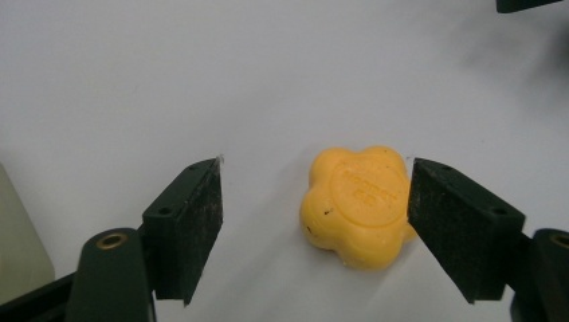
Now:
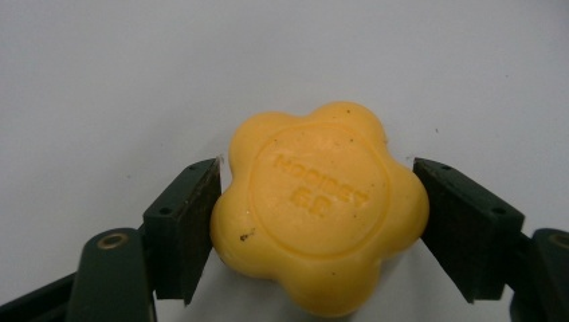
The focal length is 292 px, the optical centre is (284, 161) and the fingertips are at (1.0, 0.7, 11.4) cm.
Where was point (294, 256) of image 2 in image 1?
[353, 226]
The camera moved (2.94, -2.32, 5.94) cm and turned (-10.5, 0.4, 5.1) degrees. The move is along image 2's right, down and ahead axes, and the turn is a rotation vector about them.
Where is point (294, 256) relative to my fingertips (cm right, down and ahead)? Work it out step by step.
Match in image 1: (353, 226)
Lens distortion: small
With the camera's turn undone = (353, 226) rotated by (10.5, -0.4, -5.1) degrees = (352, 165)
Disparity in y = 165 - 256 = -91 px
Pixels from centre = 165 - 161 = 4 px
Depth = (focal length * move down - pixels from centre * move ahead) / disparity = (292 * (-2.32) - 4 * 5.94) / (-91) = (-677.44 - 23.76) / (-91) = -701.2 / (-91) = 7.7 cm
Right of the camera = (x - centre x) * depth / focal length = (294 - 284) * 7.7 / 292 = 0.3 cm
Down from the camera = (y - centre y) * depth / focal length = (256 - 161) * 7.7 / 292 = 2.5 cm
From the fingertips = (right, down, depth) - fingertips = (0.3, 2.5, 7.7) - (1.0, 0.7, 11.4) = (-0.7, 1.8, -3.7) cm
Between the fingers? maybe
